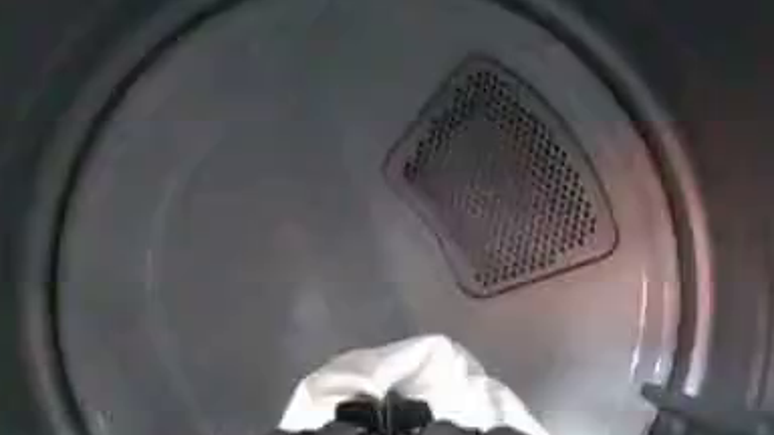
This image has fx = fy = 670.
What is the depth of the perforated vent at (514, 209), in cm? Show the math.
Physical size ≈ 21.5 cm
Opposite edges: (438, 95), (557, 272)
Size in pixels = √((557 − 438)² + (272 − 95)²) = 213 px
Depth = focal length × physical size ÷ size in pixels = 670 × 21.5 ÷ 213 = 67.6 cm
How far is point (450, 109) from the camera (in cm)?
67.4
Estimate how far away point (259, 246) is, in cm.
69.6
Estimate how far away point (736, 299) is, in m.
0.583
